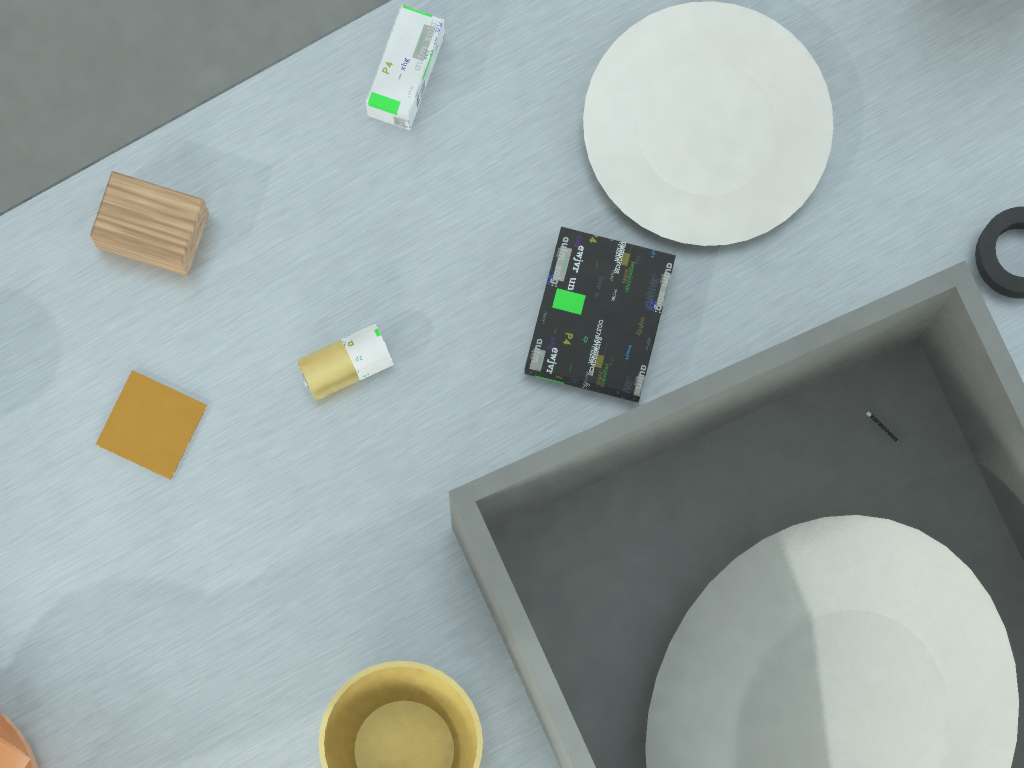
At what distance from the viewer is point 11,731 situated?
1956 millimetres

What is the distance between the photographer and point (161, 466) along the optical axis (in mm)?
2008

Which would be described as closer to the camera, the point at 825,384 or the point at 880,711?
the point at 880,711

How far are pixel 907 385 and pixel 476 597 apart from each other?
276mm

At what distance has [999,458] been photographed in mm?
1943

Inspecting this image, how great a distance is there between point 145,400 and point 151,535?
78 millimetres

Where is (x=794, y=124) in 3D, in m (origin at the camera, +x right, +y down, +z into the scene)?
(0.164, -0.150, 2.035)

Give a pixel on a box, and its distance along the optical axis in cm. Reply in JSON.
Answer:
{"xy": [599, 314], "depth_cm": 200.2}

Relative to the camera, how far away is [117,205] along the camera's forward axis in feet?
6.542

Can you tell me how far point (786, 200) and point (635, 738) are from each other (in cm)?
32.1

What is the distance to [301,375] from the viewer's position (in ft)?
6.576

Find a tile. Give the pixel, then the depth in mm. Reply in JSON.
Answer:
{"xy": [151, 424], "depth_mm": 2012}

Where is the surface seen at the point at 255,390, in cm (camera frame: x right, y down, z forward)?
(-14.8, 0.4, 201.9)

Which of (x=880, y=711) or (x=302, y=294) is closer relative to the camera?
(x=880, y=711)

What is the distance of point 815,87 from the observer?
2.034 metres

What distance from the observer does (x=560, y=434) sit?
6.616ft

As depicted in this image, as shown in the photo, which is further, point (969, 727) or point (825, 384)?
point (825, 384)

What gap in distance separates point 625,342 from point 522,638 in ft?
0.786

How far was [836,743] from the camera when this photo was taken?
1908 millimetres
